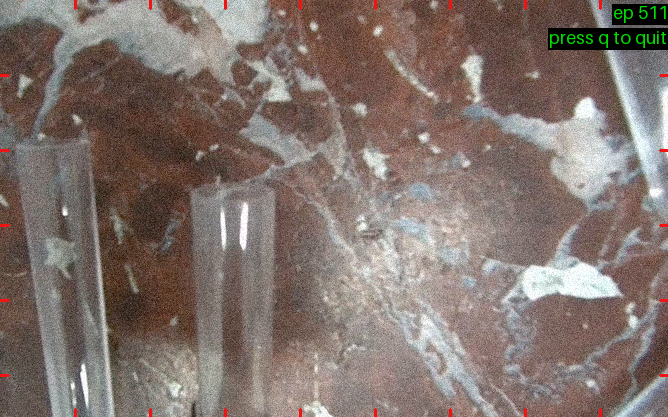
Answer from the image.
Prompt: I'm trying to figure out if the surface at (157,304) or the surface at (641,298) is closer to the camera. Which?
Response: the surface at (157,304)

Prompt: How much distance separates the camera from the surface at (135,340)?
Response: approx. 4.2 inches

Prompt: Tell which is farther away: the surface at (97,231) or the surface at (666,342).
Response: the surface at (666,342)

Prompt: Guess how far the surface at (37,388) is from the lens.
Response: approx. 4.1 inches

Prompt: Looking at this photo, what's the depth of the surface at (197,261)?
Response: approx. 4.2 inches

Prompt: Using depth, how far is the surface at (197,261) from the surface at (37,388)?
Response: approx. 2.2 inches

